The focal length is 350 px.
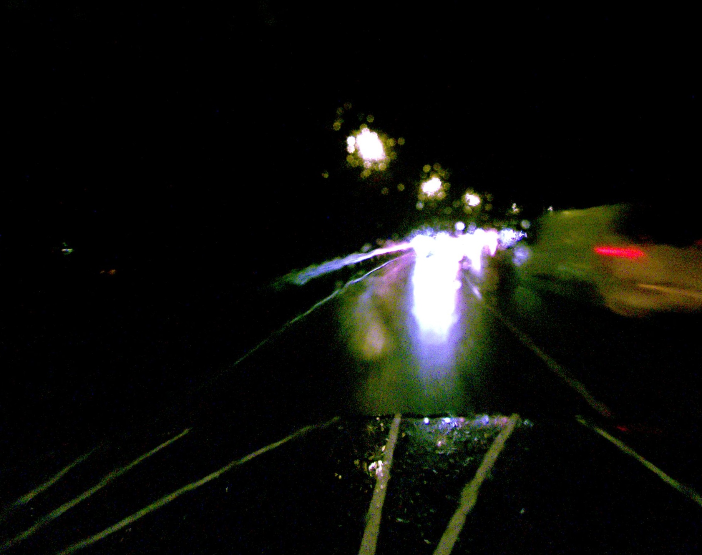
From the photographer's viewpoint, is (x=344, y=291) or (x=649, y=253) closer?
(x=649, y=253)

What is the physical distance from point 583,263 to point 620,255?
97cm

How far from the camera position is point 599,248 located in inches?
185

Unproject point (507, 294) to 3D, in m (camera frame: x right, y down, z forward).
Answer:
(4.27, 0.49, 9.23)

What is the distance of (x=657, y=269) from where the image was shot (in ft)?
11.7

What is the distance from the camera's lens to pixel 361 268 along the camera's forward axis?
57.5ft

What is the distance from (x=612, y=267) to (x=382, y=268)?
13005 mm

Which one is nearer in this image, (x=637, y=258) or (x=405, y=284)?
(x=637, y=258)

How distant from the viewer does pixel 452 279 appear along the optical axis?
1260cm

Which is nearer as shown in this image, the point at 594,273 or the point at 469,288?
the point at 594,273

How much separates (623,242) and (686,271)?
0.95 meters

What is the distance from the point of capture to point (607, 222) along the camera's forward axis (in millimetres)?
4599

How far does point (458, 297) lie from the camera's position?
9093 millimetres

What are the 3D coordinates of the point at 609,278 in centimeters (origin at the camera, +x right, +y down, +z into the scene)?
(358, 3, 445)

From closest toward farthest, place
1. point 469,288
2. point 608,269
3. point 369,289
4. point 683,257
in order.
point 683,257 < point 608,269 < point 469,288 < point 369,289

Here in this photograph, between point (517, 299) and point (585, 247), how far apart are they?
3460 millimetres

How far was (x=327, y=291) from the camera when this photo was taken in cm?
1078

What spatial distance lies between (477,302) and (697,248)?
5179 mm

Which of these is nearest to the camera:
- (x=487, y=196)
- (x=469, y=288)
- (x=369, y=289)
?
(x=487, y=196)

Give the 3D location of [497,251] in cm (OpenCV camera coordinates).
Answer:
(1177, -203, 2692)

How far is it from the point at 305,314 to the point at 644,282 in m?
6.07

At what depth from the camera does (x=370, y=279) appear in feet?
43.9

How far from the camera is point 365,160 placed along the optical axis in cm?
1973
